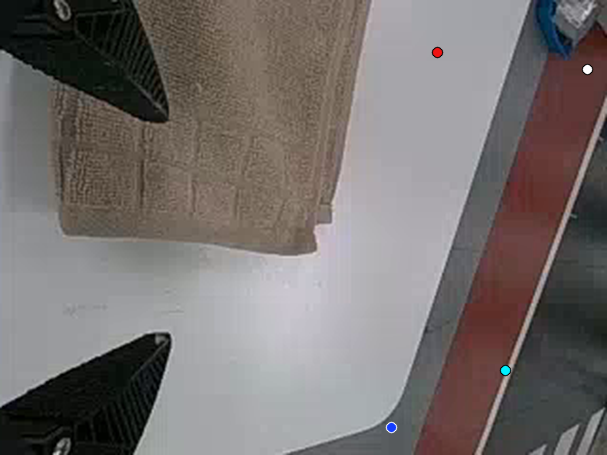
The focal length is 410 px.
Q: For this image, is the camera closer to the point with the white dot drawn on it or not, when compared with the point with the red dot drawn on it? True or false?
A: False
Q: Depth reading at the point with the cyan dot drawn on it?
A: 2.69 metres from the camera.
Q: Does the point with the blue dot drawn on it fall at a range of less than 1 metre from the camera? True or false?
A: False
